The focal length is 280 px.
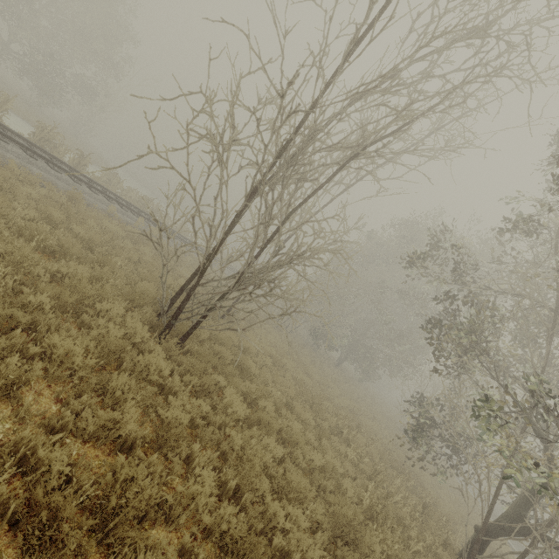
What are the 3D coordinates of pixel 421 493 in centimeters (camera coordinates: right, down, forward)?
(598, 904, 1178)

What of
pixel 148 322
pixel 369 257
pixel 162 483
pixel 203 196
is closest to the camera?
pixel 162 483

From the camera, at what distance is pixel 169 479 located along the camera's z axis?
410 cm

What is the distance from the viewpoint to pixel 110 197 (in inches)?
589

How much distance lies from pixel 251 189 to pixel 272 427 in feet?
18.3

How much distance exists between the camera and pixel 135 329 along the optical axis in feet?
19.6

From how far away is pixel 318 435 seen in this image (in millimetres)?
8594

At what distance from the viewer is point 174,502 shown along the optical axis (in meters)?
3.58

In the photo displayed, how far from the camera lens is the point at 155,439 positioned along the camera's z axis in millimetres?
4234

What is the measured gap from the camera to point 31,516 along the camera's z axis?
8.80ft

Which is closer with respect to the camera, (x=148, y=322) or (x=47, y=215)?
(x=148, y=322)

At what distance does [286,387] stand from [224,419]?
17.9ft

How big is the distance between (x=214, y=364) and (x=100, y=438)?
12.4ft

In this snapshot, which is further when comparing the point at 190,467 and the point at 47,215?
the point at 47,215

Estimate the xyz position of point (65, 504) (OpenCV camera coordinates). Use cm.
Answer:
(-192, 201, 250)

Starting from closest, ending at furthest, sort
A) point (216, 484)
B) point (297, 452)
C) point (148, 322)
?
point (216, 484) < point (297, 452) < point (148, 322)

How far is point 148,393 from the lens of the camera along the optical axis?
4715mm

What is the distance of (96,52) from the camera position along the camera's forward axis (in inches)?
1024

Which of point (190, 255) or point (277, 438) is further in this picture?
point (190, 255)

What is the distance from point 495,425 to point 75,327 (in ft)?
29.3
